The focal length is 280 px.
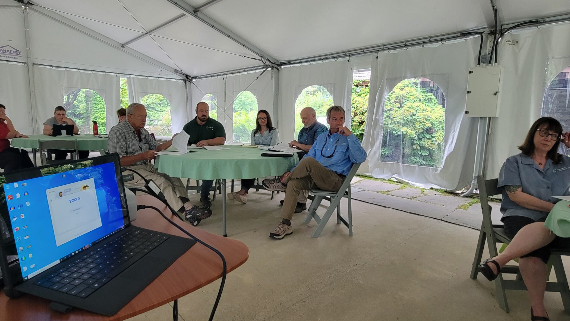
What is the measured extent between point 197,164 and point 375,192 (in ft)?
9.44

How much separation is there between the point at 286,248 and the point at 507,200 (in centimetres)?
161

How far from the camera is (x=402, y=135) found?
4683 millimetres

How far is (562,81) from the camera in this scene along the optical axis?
129 inches

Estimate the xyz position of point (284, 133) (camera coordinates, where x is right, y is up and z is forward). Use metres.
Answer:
(-0.01, 0.63, 6.44)

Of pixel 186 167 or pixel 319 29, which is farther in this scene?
pixel 319 29

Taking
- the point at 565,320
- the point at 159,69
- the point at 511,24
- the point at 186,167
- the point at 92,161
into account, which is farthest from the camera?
the point at 159,69

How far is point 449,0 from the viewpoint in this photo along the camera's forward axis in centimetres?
331

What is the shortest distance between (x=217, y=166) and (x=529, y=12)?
13.0ft

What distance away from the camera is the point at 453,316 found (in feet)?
5.32

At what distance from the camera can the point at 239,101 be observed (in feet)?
25.7

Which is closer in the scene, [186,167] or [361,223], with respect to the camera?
[186,167]

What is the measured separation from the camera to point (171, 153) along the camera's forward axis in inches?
102

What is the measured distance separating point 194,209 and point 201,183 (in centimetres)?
111

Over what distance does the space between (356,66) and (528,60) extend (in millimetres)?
2430

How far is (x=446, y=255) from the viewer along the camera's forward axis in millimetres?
2325

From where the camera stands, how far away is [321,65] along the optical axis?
557 cm

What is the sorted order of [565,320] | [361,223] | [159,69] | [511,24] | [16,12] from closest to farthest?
[565,320]
[361,223]
[511,24]
[16,12]
[159,69]

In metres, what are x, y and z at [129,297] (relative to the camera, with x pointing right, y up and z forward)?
(-0.31, -0.28, 0.58)

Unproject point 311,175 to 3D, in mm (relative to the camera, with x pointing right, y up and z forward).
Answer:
(237, -131, 2566)

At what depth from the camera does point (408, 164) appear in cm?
470

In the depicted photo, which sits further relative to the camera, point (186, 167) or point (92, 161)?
point (186, 167)

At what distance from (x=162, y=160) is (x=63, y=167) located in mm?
1894
